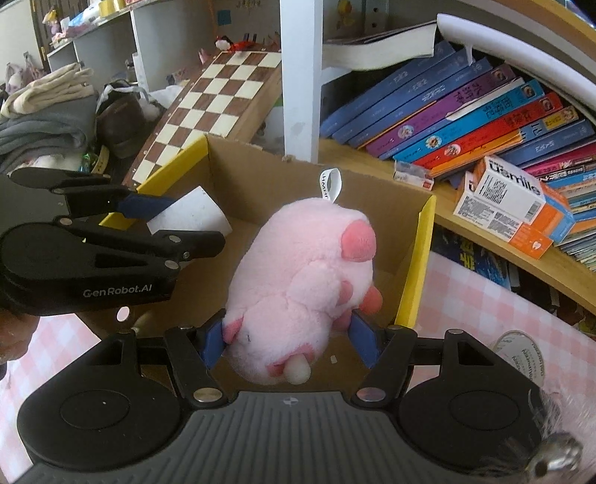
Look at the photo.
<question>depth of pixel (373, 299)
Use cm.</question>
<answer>About 12.9 cm.</answer>
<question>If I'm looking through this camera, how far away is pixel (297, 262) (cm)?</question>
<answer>Its depth is about 11.9 cm.</answer>
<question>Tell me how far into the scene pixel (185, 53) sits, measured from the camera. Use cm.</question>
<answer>Somewhere near 50.8 cm.</answer>
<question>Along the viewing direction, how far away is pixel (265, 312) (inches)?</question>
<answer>Estimated at 4.5 in.</answer>
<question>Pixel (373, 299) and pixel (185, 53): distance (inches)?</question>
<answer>26.8 in</answer>
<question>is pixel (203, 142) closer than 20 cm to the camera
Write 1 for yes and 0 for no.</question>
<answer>0</answer>
